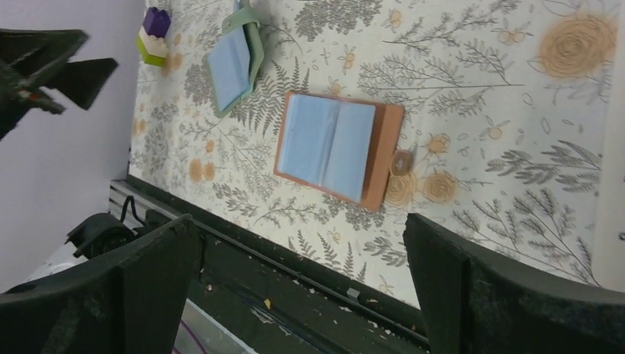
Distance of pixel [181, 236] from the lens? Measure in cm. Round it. 13 cm, roughly.
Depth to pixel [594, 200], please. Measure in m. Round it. Estimated at 0.25 m.
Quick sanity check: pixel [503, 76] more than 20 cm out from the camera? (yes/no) Yes.
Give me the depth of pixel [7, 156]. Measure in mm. The camera is 667 mm from pixel [7, 156].
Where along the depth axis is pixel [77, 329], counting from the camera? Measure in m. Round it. Maybe 0.07 m.
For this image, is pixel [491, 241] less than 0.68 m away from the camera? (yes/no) Yes.
